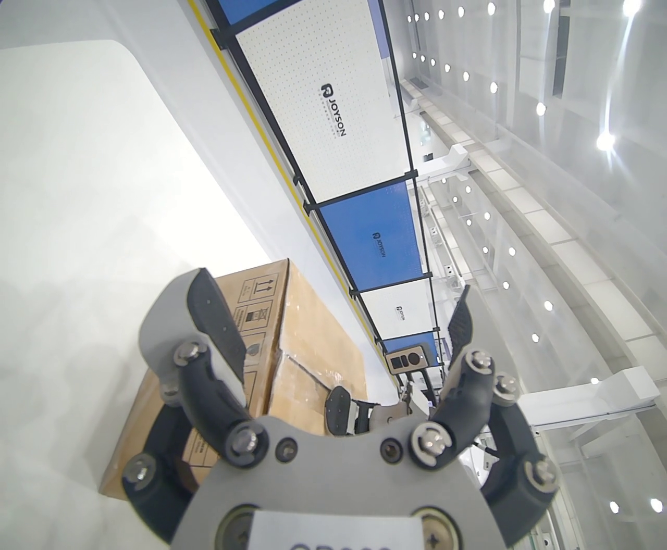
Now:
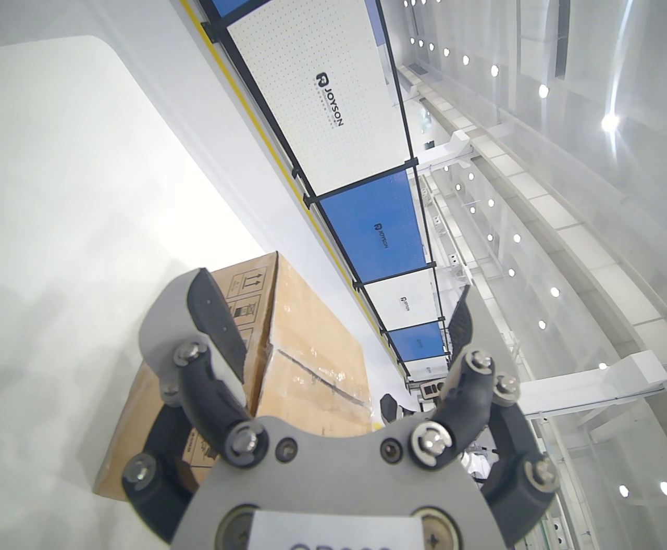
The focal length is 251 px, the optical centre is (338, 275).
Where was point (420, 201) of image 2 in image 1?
[418, 212]
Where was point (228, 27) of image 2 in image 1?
[237, 35]
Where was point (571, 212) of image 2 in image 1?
[566, 228]
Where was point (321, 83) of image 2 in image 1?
[325, 94]
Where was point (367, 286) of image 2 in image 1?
[363, 294]
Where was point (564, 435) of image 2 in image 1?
[555, 449]
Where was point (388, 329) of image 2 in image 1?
[383, 338]
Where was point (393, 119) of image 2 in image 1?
[394, 131]
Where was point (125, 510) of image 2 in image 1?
[127, 510]
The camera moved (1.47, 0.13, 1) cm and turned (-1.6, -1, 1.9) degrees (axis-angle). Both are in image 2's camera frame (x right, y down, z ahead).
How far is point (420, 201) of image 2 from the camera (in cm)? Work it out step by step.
Match in image 1: (418, 212)
Lens distortion: small
Corrected for the turn = (418, 212) rotated by (1.6, 1, -1.9) degrees = (421, 201)
Shift in x = 421 - 420 = 1 px, too small to triangulate
Depth ~ 256.9 cm
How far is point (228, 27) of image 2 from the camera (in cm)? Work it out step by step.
Match in image 1: (237, 35)
Lens distortion: too large to triangulate
Depth ~ 161.8 cm
